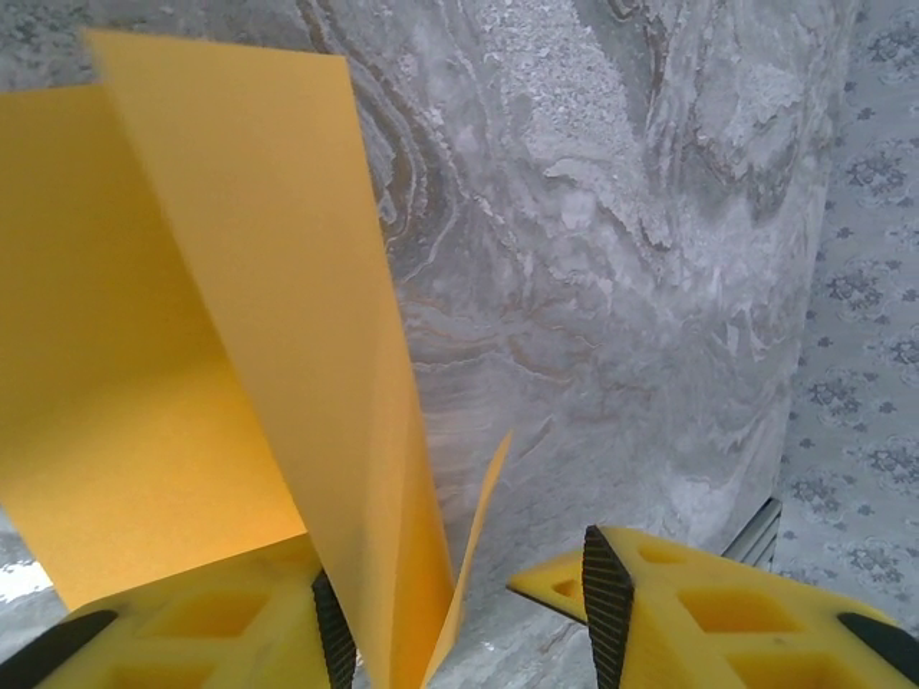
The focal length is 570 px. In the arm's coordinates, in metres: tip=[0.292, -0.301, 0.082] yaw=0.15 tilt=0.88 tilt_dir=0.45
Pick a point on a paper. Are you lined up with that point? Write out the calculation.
Paper: pixel (141, 477)
Spot straight below the gripper: (268, 453)
Gap right in the image ≈ -0.028 m
Gap up in the image ≈ 0.003 m
Image right, in the arm's axes = (cos(yaw), sin(yaw)) = (cos(0.15), sin(0.15)) = (0.989, 0.149)
Image up, in the arm's axes = (-sin(yaw), cos(yaw)) = (-0.149, 0.989)
Move = gap right × image right + gap up × image up = -0.028 × (0.989, 0.149) + 0.003 × (-0.149, 0.989) = (-0.028, -0.001) m
New position = tip + move = (0.292, -0.301) + (-0.028, -0.001) = (0.264, -0.302) m
Distance to move = √((-0.028)² + (-0.001)²) = 0.028 m
Lined up (within 0.02 m)? 0.028 ≥ 0.02, so no
